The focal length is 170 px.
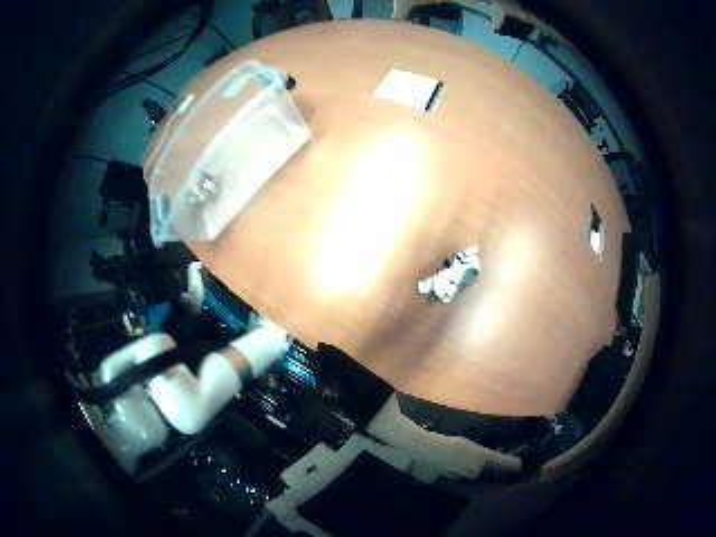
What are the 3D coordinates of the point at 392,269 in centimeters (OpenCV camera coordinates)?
(7.6, 1.0, 32.9)

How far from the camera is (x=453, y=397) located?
30.8cm

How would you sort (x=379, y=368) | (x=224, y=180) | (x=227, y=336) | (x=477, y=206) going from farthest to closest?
(x=227, y=336) → (x=224, y=180) → (x=379, y=368) → (x=477, y=206)

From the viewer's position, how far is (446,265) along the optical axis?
30.4cm

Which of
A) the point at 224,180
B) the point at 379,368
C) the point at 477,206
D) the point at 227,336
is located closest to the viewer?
the point at 477,206

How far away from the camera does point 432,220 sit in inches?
12.15

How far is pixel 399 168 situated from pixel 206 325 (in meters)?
0.79

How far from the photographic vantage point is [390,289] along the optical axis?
13.07 inches

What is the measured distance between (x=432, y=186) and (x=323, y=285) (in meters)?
0.31

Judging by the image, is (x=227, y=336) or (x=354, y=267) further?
(x=227, y=336)

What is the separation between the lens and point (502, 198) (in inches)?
10.74

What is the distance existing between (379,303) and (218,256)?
1.535 ft

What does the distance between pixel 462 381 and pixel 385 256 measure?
0.36 m

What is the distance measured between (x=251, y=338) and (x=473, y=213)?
1.883ft

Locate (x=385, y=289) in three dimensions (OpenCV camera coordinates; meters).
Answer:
(0.064, 0.051, 0.334)

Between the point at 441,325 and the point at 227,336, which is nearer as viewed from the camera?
the point at 441,325

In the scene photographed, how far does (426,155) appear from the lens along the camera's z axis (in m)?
0.30

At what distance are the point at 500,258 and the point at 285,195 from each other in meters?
0.50

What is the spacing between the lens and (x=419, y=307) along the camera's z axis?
32.4 cm

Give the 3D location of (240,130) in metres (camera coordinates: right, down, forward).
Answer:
(-0.367, -0.432, 0.374)

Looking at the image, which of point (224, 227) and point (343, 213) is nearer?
point (343, 213)

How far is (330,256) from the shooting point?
0.35 m

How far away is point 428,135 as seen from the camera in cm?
29.5
